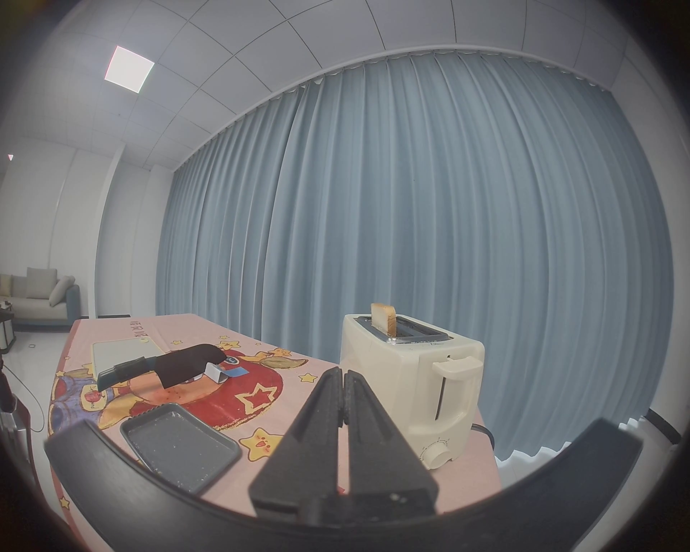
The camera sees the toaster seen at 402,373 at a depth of one hundred forty-seven millimetres.
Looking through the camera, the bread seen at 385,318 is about two hundred thirty-five millimetres away.
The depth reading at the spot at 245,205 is one thousand three hundred ninety-one millimetres.
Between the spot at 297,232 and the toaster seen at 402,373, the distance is one thousand one hundred six millimetres.
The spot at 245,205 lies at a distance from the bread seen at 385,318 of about one thousand five hundred ninety millimetres.
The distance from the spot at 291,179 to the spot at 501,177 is one thousand two hundred seventy-seven millimetres.
